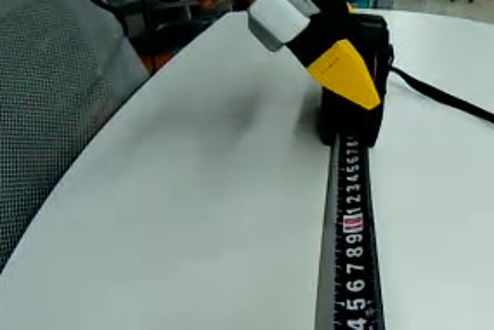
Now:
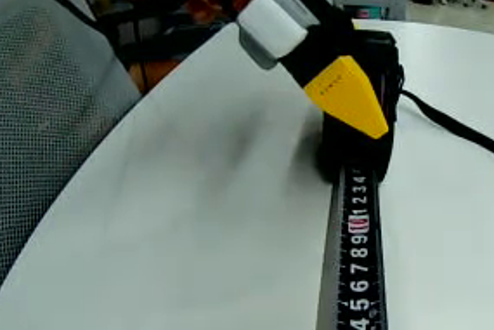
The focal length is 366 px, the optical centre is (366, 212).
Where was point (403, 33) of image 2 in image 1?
[393, 18]
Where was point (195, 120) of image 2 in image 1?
[201, 97]
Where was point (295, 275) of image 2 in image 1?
[302, 219]
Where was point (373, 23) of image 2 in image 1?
[365, 10]
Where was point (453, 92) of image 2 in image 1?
[439, 69]
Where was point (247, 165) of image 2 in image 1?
[253, 132]
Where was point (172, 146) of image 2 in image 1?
[181, 119]
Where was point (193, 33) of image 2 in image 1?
[184, 29]
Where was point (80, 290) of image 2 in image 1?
[97, 244]
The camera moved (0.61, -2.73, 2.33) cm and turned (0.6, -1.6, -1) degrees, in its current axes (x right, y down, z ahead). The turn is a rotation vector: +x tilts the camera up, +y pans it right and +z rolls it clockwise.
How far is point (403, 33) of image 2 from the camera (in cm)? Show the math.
Match in image 1: (393, 18)
Lens distortion: too large to triangulate
Depth by eye ~ 48.7 cm
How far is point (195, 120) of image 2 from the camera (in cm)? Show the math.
Match in image 1: (201, 97)
Lens distortion: too large to triangulate
Depth by eye ~ 29.3 cm
